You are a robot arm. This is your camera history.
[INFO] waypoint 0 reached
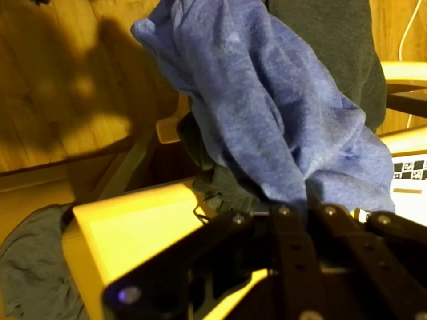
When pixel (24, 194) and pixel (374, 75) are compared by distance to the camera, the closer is pixel (374, 75).
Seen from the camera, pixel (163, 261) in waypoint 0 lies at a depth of 0.097 meters.
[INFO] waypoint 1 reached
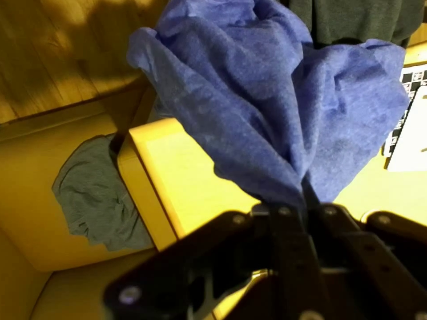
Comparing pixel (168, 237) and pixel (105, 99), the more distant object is pixel (105, 99).
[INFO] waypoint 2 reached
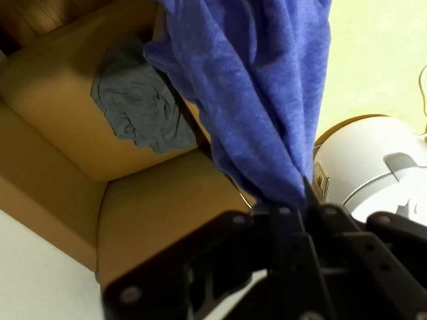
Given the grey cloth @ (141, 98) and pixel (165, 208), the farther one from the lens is pixel (165, 208).
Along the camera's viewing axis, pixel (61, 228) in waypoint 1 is 1.131 meters out.
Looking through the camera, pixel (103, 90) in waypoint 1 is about 1.393 meters away.
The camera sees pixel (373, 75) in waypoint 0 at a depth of 0.396 meters.
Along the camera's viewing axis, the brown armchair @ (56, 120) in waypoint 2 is 1.091 meters out.
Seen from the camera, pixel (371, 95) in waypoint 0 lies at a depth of 0.410 meters.
